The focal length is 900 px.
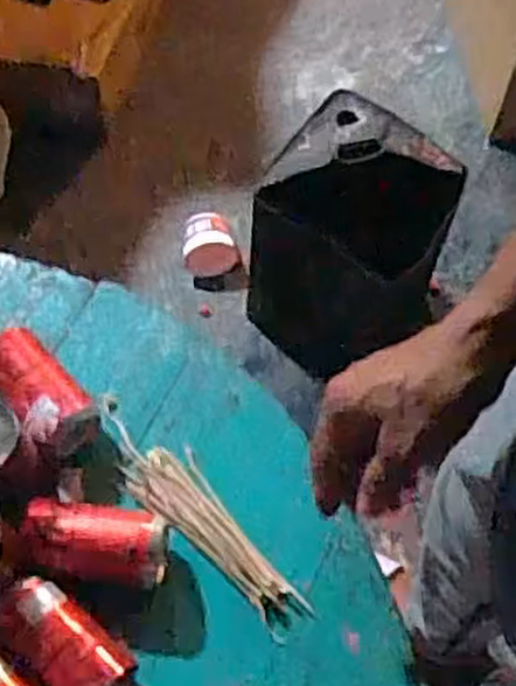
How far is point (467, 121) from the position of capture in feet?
5.82

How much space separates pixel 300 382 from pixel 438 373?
1041mm

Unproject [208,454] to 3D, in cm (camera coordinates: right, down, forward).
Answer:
(-3.9, 8.7, 70.0)

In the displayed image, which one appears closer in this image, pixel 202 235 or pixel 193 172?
pixel 202 235

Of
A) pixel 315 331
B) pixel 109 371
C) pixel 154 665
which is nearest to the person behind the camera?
pixel 154 665

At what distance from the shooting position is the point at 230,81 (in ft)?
5.92

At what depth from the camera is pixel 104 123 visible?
1.75 metres

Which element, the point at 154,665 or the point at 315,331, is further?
the point at 315,331

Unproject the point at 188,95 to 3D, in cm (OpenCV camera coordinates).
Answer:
(-13.9, -49.1, 178.4)

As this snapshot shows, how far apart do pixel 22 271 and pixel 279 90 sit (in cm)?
116.6

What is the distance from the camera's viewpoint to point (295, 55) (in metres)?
1.84

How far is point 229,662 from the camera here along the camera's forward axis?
2.048 feet

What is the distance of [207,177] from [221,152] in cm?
6.5

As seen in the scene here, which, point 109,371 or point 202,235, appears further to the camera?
point 202,235

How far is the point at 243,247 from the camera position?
1579 millimetres

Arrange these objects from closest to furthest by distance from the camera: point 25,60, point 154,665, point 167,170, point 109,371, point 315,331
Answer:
point 154,665 → point 109,371 → point 315,331 → point 25,60 → point 167,170

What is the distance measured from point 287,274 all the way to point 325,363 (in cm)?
20.5

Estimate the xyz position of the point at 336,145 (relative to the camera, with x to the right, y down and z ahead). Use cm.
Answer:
(10.9, -27.6, 126.5)

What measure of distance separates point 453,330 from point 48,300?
0.37 meters

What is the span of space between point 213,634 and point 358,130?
0.83 m

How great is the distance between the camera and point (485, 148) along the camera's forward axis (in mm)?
1762

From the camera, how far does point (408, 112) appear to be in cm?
179.6

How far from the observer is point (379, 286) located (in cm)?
139.6
